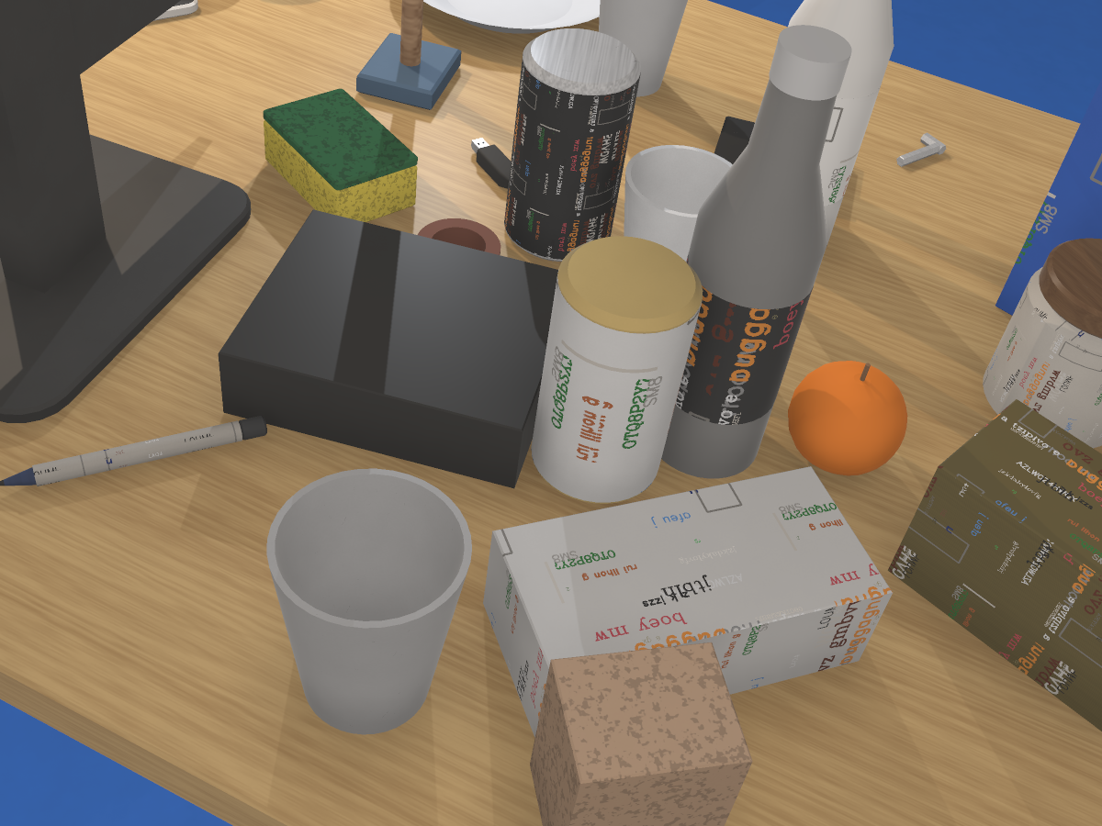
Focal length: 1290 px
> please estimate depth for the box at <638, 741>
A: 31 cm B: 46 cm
B: 46 cm
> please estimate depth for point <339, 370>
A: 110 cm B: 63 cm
B: 63 cm
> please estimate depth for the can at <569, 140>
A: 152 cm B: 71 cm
B: 71 cm
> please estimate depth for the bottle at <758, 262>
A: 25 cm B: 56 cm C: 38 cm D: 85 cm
B: 56 cm
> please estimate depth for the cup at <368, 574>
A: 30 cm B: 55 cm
B: 55 cm
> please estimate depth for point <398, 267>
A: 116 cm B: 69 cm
B: 69 cm
